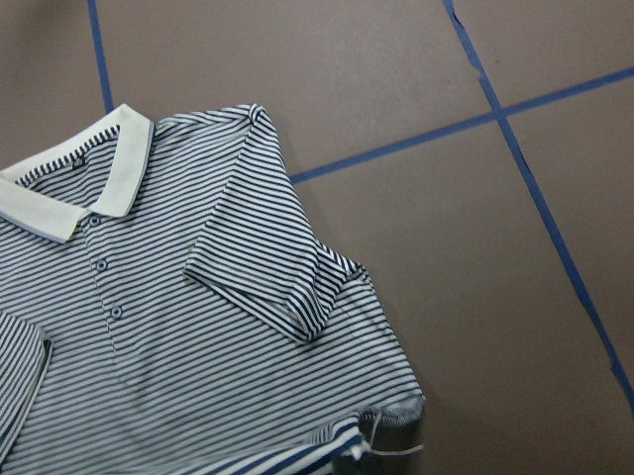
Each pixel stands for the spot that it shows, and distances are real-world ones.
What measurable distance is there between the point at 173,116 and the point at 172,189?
3.41 inches

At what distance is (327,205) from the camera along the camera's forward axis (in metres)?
0.462

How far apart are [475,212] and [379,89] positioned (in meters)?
0.166

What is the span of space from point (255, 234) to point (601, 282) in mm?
325

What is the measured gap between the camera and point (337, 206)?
46.1 centimetres

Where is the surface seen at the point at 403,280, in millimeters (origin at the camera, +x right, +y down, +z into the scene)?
(81, 42, 434)

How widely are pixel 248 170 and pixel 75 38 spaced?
293mm

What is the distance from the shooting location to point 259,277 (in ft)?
1.449

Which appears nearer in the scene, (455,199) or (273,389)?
(273,389)

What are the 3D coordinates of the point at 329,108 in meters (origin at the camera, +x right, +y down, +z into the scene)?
(0.012, -0.137, 0.491)

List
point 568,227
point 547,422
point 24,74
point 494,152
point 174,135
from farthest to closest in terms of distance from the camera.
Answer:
point 24,74 > point 174,135 > point 494,152 > point 568,227 > point 547,422

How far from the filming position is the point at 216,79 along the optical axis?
516mm

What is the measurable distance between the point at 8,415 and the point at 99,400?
0.290ft

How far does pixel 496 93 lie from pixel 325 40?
0.196 m

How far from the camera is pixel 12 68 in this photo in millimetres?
551

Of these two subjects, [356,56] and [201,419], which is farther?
[356,56]

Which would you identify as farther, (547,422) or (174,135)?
(174,135)

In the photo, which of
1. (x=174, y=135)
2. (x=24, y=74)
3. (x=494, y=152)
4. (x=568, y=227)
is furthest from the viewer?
(x=24, y=74)

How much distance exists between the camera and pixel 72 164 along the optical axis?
499mm

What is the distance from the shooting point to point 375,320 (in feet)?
1.374

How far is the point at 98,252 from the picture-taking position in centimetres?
46.6

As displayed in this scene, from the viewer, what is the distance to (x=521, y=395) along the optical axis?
0.395 metres

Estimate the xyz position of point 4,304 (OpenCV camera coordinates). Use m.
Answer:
(-0.321, 0.070, 0.467)
